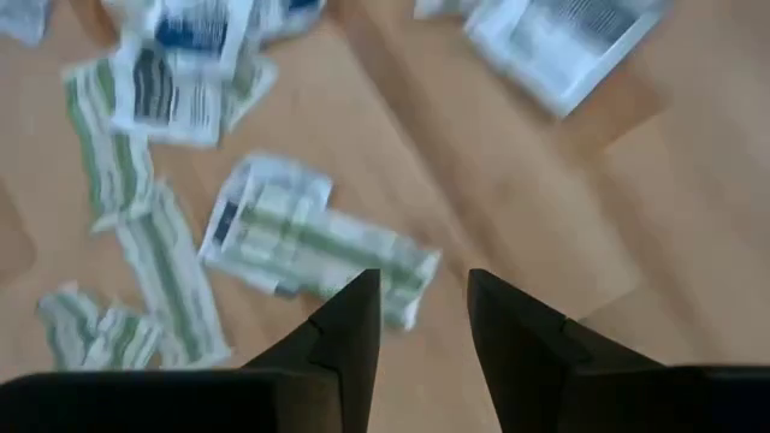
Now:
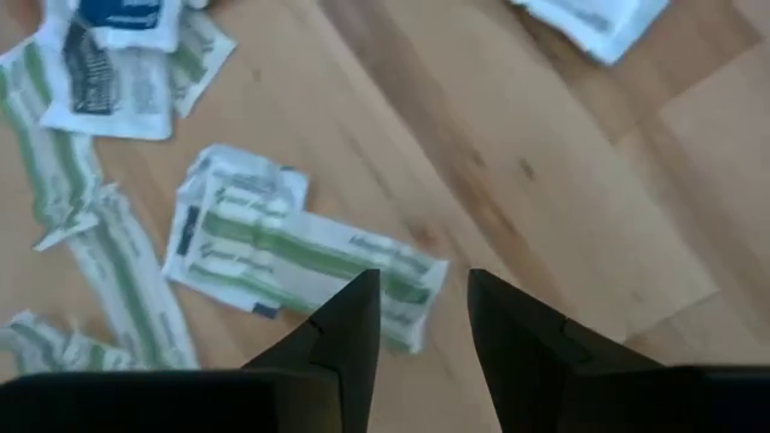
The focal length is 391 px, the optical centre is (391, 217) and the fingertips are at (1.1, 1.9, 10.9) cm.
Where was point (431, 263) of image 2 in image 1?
[426, 255]
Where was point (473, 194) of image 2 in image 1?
[463, 204]
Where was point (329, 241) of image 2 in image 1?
[345, 234]
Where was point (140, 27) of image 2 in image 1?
[205, 58]
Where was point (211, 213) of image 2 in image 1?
[247, 209]
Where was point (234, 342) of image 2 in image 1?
[255, 317]
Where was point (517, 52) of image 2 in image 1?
[499, 104]
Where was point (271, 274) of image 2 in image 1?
[293, 262]
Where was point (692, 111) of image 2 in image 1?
[625, 152]
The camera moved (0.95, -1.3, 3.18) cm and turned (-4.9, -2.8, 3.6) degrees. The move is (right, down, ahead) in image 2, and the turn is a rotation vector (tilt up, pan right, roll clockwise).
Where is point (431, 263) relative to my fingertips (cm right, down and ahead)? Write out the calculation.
Match in image 1: (426, 255)
Lens distortion: small
Without the rotation = (426, 255) rotated by (4.9, 2.8, -3.6) degrees = (446, 219)
Disparity in y = 219 - 263 = -44 px
Pixels from centre = 219 - 217 = 2 px
Depth = (focal length * move down - pixels from centre * move ahead) / disparity = (391 * (-1.3) - 2 * 3.18) / (-44) = (-508.3 - 6.36) / (-44) = -514.66 / (-44) = 11.7 cm
Right of the camera = (x - centre x) * depth / focal length = (431 - 391) * 11.7 / 391 = 1.2 cm
Down from the camera = (y - centre y) * depth / focal length = (263 - 217) * 11.7 / 391 = 1.4 cm
Offset = (right, down, depth) - fingertips = (1.2, 1.4, 11.7) - (1.1, 1.9, 10.9) = (0.1, -0.5, 0.8) cm
Between the fingers? maybe
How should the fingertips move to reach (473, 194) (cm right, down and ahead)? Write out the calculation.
Match in image 1: (463, 204)
Lens distortion: small
Without the rotation = (463, 204) rotated by (4.9, 2.8, -3.6) degrees = (481, 165)
Disparity in y = 165 - 194 = -29 px
Pixels from centre = 165 - 217 = -52 px
Depth = (focal length * move down - pixels from centre * move ahead) / disparity = (391 * (-1.3) - (-52) * 3.18) / (-29) = (-508.3 - (-165.36)) / (-29) = -342.94 / (-29) = 11.8 cm
Right of the camera = (x - centre x) * depth / focal length = (473 - 391) * 11.8 / 391 = 2.5 cm
Down from the camera = (y - centre y) * depth / focal length = (194 - 217) * 11.8 / 391 = -0.7 cm
Offset = (right, down, depth) - fingertips = (2.5, -0.7, 11.8) - (1.1, 1.9, 10.9) = (1.4, -2.6, 0.9) cm
Between the fingers? no
